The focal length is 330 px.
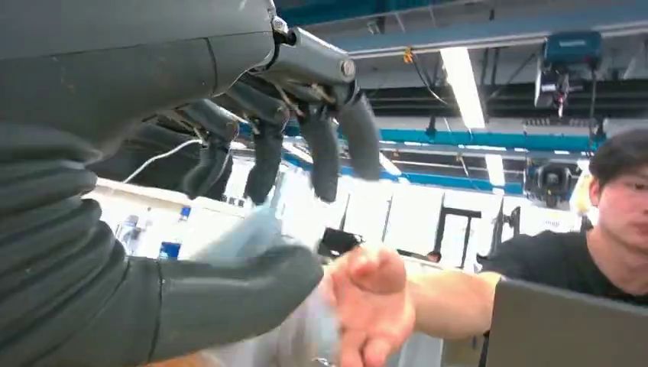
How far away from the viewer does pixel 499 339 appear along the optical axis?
23.1 cm

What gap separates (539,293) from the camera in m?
0.216

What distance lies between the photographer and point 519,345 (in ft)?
0.738

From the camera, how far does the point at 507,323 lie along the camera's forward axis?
8.97 inches

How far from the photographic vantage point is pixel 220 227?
51.0cm

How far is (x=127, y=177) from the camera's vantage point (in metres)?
0.599

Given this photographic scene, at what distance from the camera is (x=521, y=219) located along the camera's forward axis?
175.6 cm
